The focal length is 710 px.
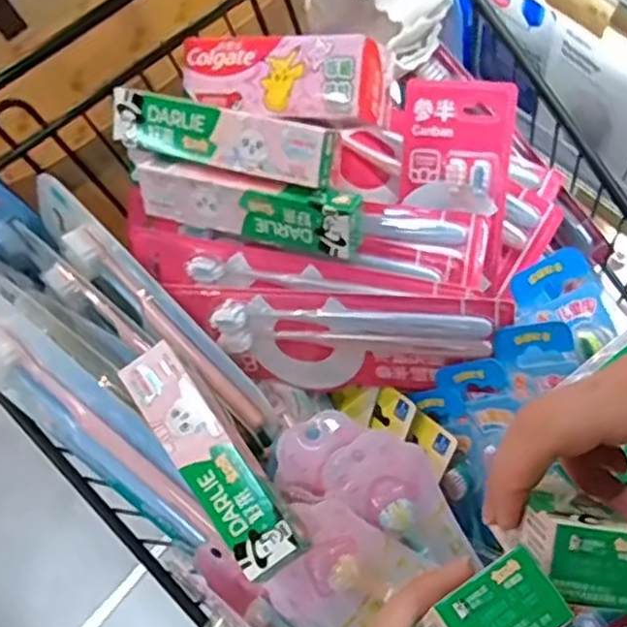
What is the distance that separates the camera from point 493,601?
0.186m

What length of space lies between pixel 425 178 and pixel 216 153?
0.140 metres

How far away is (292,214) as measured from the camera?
478 millimetres

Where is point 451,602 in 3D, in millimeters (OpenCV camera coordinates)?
(39, 82, 187)

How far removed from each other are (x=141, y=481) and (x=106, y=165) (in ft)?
0.922

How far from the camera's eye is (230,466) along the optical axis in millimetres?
403

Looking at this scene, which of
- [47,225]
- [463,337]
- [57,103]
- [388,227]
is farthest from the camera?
[57,103]

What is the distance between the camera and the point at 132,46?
0.736 meters

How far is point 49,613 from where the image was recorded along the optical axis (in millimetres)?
1418

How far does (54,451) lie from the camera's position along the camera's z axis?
489mm

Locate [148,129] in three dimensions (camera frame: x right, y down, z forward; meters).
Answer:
(-0.101, -0.114, 0.509)

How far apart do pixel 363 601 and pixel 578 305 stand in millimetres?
238

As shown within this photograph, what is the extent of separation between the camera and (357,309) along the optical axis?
480 mm

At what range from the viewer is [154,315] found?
0.513m

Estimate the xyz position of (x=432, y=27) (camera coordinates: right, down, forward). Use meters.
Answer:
(0.089, -0.197, 0.532)

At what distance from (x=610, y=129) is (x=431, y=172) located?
0.362 m

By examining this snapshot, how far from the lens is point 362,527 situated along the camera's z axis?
42.1 cm

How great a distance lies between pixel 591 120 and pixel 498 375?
45.0cm

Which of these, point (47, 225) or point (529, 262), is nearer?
point (529, 262)

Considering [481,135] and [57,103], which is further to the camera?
[57,103]

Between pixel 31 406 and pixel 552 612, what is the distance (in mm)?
384

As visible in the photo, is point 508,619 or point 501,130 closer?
point 508,619

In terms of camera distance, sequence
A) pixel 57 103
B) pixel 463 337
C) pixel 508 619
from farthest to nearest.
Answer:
1. pixel 57 103
2. pixel 463 337
3. pixel 508 619
